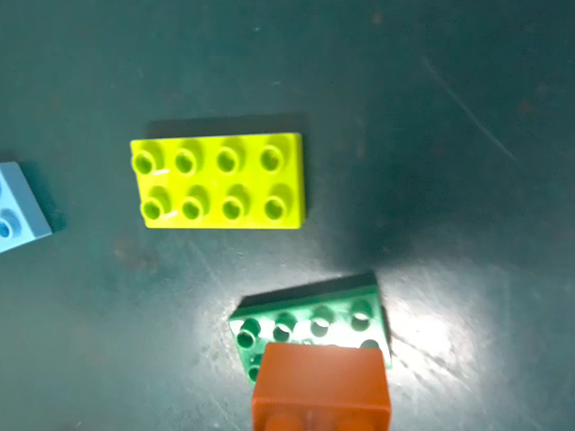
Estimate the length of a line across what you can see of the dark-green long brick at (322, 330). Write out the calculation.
Actual size ≈ 6.3 cm
Edges: (237, 347), (385, 319)
Size in the image = √((385 − 237)² + (347 − 319)²) = 151 px
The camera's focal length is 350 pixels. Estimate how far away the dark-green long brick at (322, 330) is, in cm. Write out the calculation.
Distance = focal length × actual size ÷ size in the image = 350 × 6.3 ÷ 151 = 14.6 cm
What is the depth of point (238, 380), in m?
0.170
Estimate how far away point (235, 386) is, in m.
0.172
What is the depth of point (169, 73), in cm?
13.3
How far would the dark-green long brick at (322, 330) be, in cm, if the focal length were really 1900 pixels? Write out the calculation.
Distance = focal length × actual size ÷ size in the image = 1900 × 6.3 ÷ 151 = 79.3 cm
